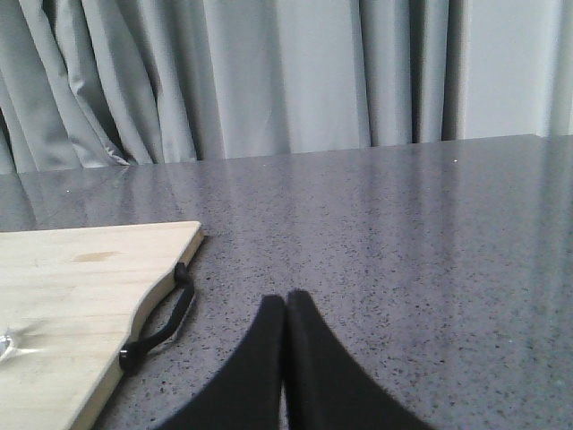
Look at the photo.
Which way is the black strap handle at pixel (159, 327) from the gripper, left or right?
left
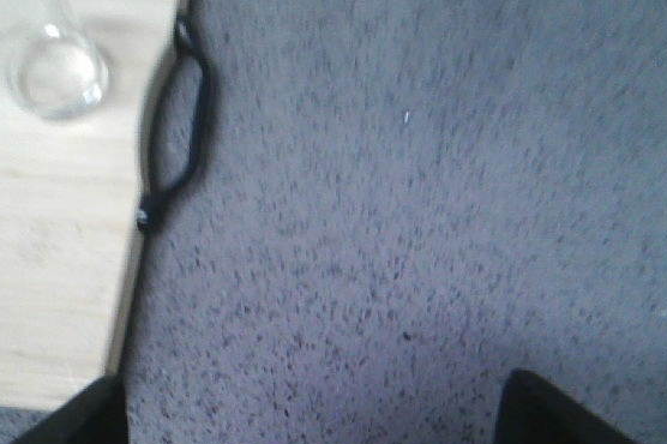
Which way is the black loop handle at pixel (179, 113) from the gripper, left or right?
left
